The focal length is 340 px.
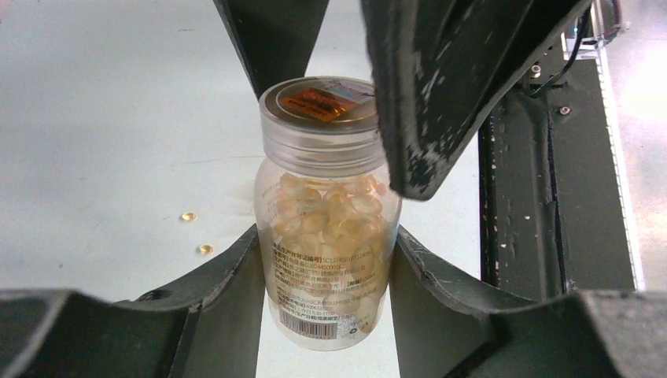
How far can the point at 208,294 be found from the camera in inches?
2.96

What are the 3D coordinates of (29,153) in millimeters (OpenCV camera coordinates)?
(-399, -47, 437)

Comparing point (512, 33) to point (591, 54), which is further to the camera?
point (591, 54)

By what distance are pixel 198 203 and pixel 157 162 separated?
0.264 ft

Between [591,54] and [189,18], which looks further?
[189,18]

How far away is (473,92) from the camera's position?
70 mm

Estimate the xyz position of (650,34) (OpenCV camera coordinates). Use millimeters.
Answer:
(363, -179, 388)

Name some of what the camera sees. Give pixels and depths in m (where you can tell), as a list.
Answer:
- black rail (519,198): 0.342 m
- see-through vial (328,237)

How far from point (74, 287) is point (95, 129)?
19.8cm

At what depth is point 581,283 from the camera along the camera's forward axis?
0.308 meters

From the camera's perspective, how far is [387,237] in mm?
109

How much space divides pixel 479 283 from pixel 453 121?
0.042 meters

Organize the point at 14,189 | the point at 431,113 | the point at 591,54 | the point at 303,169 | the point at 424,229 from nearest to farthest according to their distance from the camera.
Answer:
the point at 431,113 < the point at 303,169 < the point at 424,229 < the point at 591,54 < the point at 14,189

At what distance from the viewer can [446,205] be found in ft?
1.157

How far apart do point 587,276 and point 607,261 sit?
24 mm

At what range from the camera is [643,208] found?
326 mm

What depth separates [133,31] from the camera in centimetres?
48.3

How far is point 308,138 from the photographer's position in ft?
0.273
